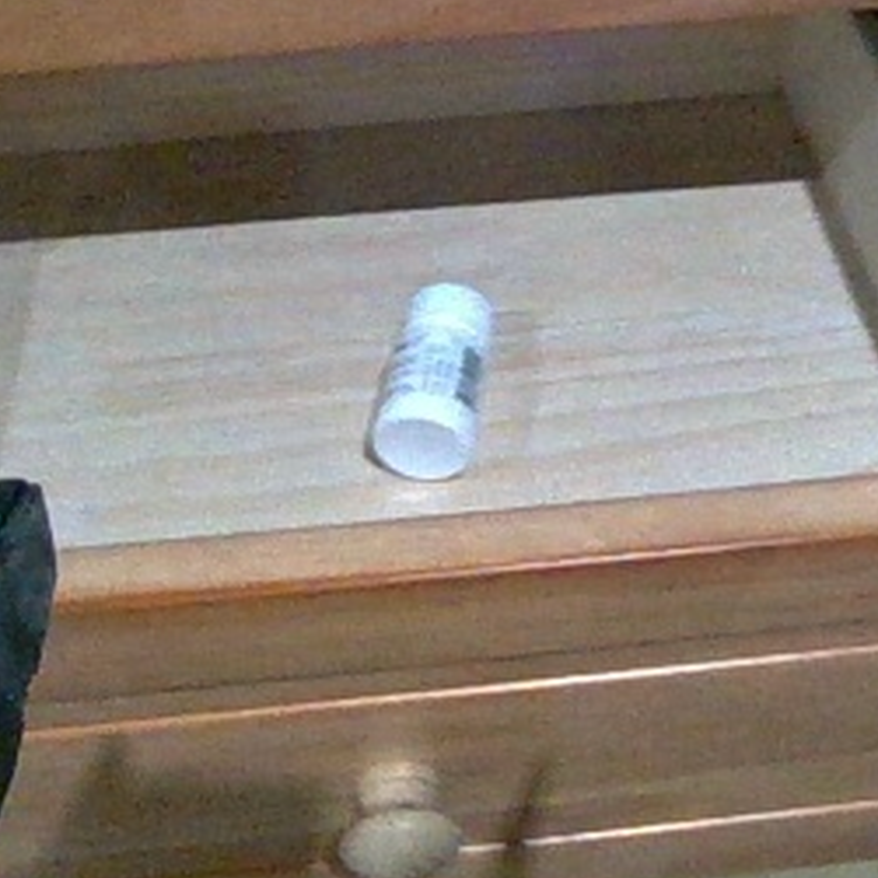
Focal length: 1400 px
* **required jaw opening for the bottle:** 2.6 centimeters
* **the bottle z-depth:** 40.2 centimeters
